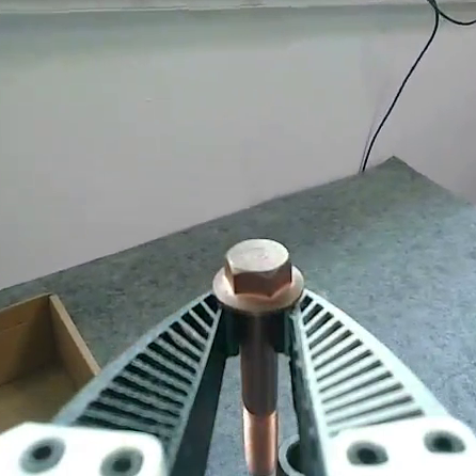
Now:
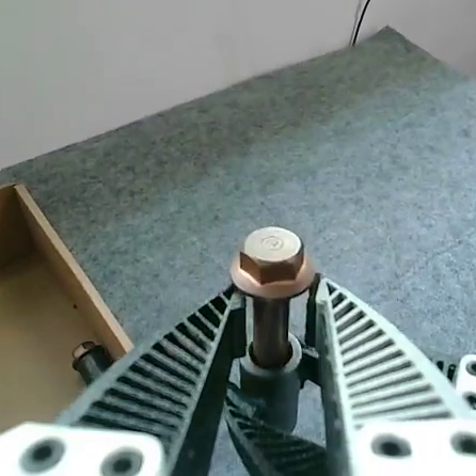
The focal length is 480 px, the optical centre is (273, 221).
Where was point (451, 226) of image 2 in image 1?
[466, 347]
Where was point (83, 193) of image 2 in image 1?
[108, 305]
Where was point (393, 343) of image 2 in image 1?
on the gripper
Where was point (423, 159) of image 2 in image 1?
[433, 279]
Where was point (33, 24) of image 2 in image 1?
[82, 152]
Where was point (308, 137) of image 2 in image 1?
[323, 255]
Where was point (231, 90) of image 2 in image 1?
[250, 210]
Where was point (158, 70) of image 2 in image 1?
[186, 193]
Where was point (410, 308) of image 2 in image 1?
hidden
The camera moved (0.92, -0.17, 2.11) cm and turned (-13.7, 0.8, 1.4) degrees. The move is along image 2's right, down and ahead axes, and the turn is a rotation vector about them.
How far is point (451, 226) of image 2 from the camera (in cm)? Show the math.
Match in image 1: (466, 347)
Lens distortion: small
Corrected for the turn = (466, 347) rotated by (13.7, -0.8, -1.4) degrees = (454, 225)
Shift in x = 454 - 451 = 3 px, too small to triangulate
Depth ≈ 42.0 cm
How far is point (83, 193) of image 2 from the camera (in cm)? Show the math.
Match in image 1: (108, 305)
Lens distortion: small
Corrected for the turn = (108, 305) rotated by (13.7, -0.8, -1.4) degrees = (103, 194)
Shift in x = 103 - 83 = 20 px
Pixels from centre = 103 - 273 = -170 px
Depth = (focal length · move right - pixels from centre · move ahead) / shift = (480 · 0.92 - (-170) · 2.11) / 20 = (441.6 - (-358.7)) / 20 = 800.3 / 20 = 40.0 cm
